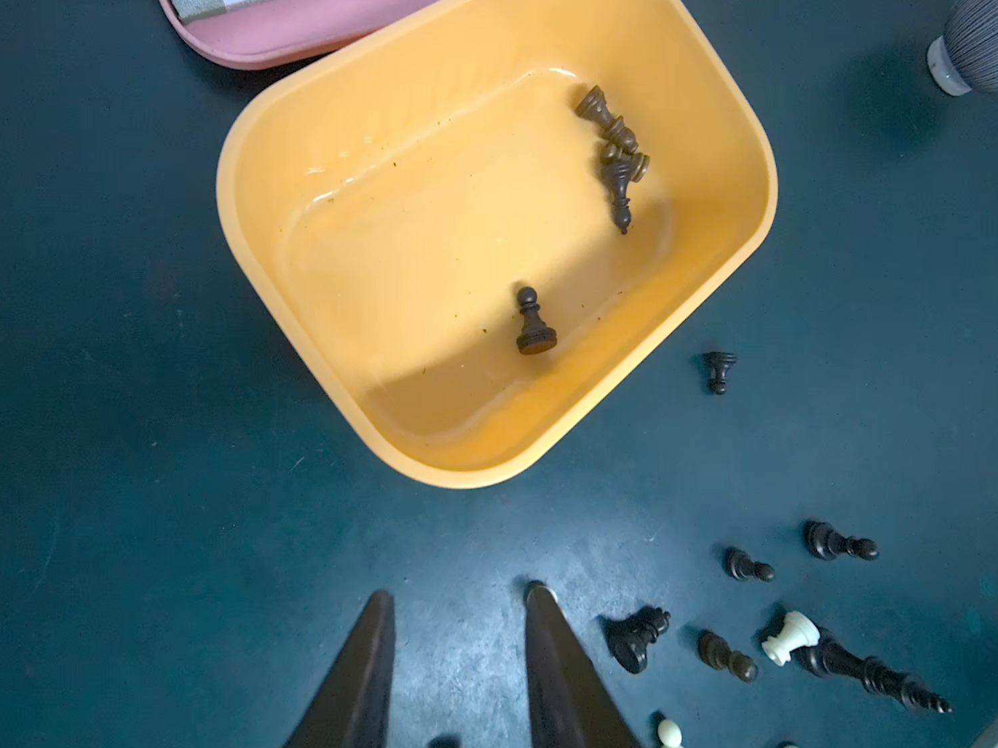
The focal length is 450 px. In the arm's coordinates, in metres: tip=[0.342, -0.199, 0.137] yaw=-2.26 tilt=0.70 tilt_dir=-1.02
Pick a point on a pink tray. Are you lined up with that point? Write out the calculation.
Pink tray: at (297, 27)
Where the gripper would land, going straight down: (389, 534)
Offset right in the picture ≈ -0.054 m
Offset up in the picture ≈ 0.240 m
Picture right, in the arm's axes = (cos(yaw), sin(yaw)) = (cos(-2.26), sin(-2.26)) = (-0.636, -0.772)
Picture up, in the arm's axes = (-sin(yaw), cos(yaw)) = (0.772, -0.636)
Move = offset right × picture right + offset up × picture up = -0.054 × (-0.636, -0.772) + 0.240 × (0.772, -0.636) = (0.220, -0.111) m
Goal = tip + move = (0.342, -0.199) + (0.220, -0.111) = (0.562, -0.310) m
Length of the move = √(0.220² + (-0.111)²) = 0.246 m
Lined up (within 0.02 m)? 0.246 ≥ 0.02, so no
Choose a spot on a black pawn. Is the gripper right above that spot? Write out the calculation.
Black pawn: at (538, 337)
Where the gripper would land, going straight down: (389, 534)
Offset right in the picture ≈ 0.076 m
Offset up in the picture ≈ 0.092 m
Picture right, in the arm's axes = (cos(yaw), sin(yaw)) = (cos(-2.26), sin(-2.26)) = (-0.636, -0.772)
Picture up, in the arm's axes = (-sin(yaw), cos(yaw)) = (0.772, -0.636)
Move = offset right × picture right + offset up × picture up = 0.076 × (-0.636, -0.772) + 0.092 × (0.772, -0.636) = (0.023, -0.117) m
Goal = tip + move = (0.342, -0.199) + (0.023, -0.117) = (0.365, -0.316) m
Length of the move = √(0.023² + (-0.117)²) = 0.119 m
Lined up (within 0.02 m)? 0.119 ≥ 0.02, so no
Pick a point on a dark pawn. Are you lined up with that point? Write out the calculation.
Dark pawn: at (828, 543)
Where the gripper would land, going straight down: (389, 534)
Offset right in the picture ≈ 0.259 m
Offset up in the picture ≈ -0.014 m
Picture right, in the arm's axes = (cos(yaw), sin(yaw)) = (cos(-2.26), sin(-2.26)) = (-0.636, -0.772)
Picture up, in the arm's axes = (-sin(yaw), cos(yaw)) = (0.772, -0.636)
Move = offset right × picture right + offset up × picture up = 0.259 × (-0.636, -0.772) + (-0.014) × (0.772, -0.636) = (-0.176, -0.191) m
Goal = tip + move = (0.342, -0.199) + (-0.176, -0.191) = (0.166, -0.390) m
Length of the move = √((-0.176)² + (-0.191)²) = 0.260 m
Lined up (within 0.02 m)? 0.260 ≥ 0.02, so no
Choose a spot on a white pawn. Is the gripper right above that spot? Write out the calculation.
White pawn: at (797, 633)
Where the gripper would land, going straight down: (389, 534)
Offset right in the picture ≈ 0.227 m
Offset up in the picture ≈ -0.058 m
Picture right, in the arm's axes = (cos(yaw), sin(yaw)) = (cos(-2.26), sin(-2.26)) = (-0.636, -0.772)
Picture up, in the arm's axes = (-sin(yaw), cos(yaw)) = (0.772, -0.636)
Move = offset right × picture right + offset up × picture up = 0.227 × (-0.636, -0.772) + (-0.058) × (0.772, -0.636) = (-0.189, -0.138) m
Goal = tip + move = (0.342, -0.199) + (-0.189, -0.138) = (0.153, -0.337) m
Length of the move = √((-0.189)² + (-0.138)²) = 0.234 m
Lined up (within 0.02 m)? 0.234 ≥ 0.02, so no
